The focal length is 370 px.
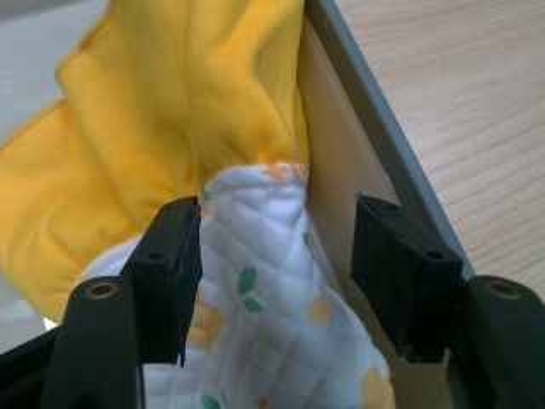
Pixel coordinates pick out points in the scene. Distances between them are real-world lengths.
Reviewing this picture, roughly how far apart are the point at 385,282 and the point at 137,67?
0.330 feet

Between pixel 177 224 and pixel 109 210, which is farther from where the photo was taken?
pixel 109 210

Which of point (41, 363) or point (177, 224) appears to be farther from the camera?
point (177, 224)

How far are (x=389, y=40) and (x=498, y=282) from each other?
0.199 meters

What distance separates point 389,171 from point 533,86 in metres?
0.180

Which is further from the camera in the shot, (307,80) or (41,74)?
(41,74)

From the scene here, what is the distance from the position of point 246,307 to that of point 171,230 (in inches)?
1.63

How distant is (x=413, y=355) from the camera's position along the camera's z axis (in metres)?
0.079

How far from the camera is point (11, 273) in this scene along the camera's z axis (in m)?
0.141

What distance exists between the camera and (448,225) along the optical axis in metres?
0.102

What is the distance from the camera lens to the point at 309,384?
10.3 cm

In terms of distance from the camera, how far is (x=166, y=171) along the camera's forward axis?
134 millimetres

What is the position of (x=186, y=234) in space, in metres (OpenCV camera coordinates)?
(-0.020, 0.007, 0.082)

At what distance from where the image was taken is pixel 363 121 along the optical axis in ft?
0.401

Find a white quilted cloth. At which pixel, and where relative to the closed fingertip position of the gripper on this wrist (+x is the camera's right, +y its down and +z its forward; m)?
(261, 282), offset (-0.002, 0.014, -0.011)

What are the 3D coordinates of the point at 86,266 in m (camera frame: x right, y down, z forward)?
(-0.073, 0.024, 0.139)

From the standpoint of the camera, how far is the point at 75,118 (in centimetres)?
14.9

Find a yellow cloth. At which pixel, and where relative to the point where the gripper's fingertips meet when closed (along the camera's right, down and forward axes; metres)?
(159, 111), offset (-0.037, -0.038, 0.006)

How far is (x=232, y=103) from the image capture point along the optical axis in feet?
0.308
